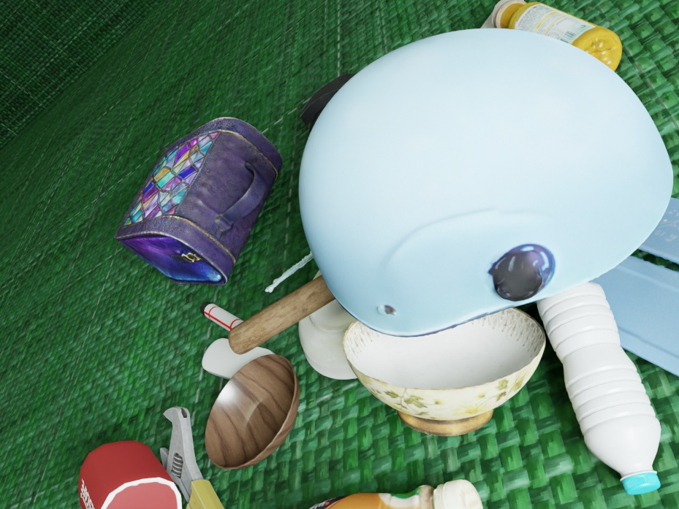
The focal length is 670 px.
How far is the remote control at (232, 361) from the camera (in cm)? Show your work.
Edge pixels: (215, 340), (272, 353)
Real span parallel to the image plane: about 6.5 cm
Apparent span = sqrt((272 - 215)^2 + (353 - 340)^2) = 58 px
Distance = focal length * real span / apparent span = 670 * 6.5 / 58 = 75.1 cm
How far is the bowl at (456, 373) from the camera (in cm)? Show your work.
Edge pixels: (345, 356), (546, 340)
Real span parallel to the image plane: about 14.8 cm
Apparent span = sqrt((546 - 345)^2 + (356 - 340)^2) = 202 px
Distance = focal length * real span / apparent span = 670 * 14.8 / 202 = 49.1 cm
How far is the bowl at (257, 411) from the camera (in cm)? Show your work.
Edge pixels: (285, 357), (222, 468)
Real span parallel to the image plane: about 12.4 cm
Apparent span = sqrt((285 - 222)^2 + (468 - 357)^2) = 128 px
Distance = focal length * real span / apparent span = 670 * 12.4 / 128 = 64.9 cm
